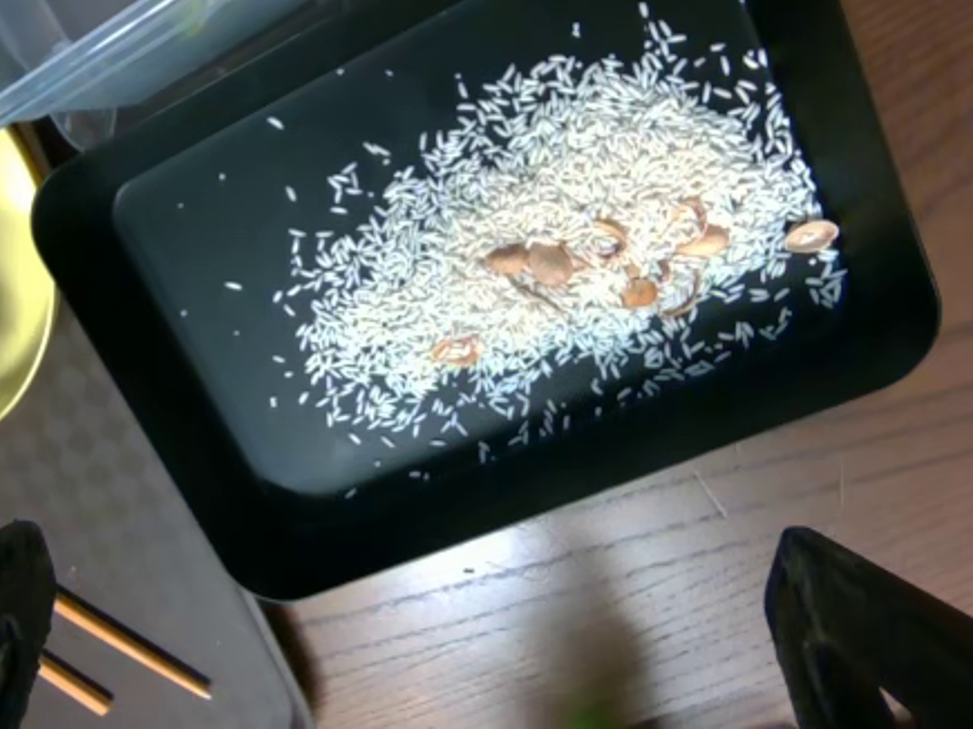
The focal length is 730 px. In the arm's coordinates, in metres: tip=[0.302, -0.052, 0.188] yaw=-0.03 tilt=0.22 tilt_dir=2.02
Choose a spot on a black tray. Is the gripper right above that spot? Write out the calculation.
Black tray: at (155, 229)
Spot straight below the gripper: (454, 298)
Offset right in the picture: about -0.122 m
Offset up in the picture: about 0.024 m
Picture right, in the arm's axes = (cos(yaw), sin(yaw)) = (cos(-0.03), sin(-0.03)) = (1.000, -0.030)
Picture up, in the arm's axes = (-sin(yaw), cos(yaw)) = (0.030, 1.000)
Move = offset right * picture right + offset up * picture up = -0.122 * (1.000, -0.030) + 0.024 * (0.030, 1.000) = (-0.121, 0.028) m
Target = tip + move = (0.302, -0.052) + (-0.121, 0.028) = (0.181, -0.024) m
Distance to move = sqrt((-0.121)^2 + 0.028^2) = 0.124 m
Lined up (within 0.02 m)? 0.124 >= 0.02, so no
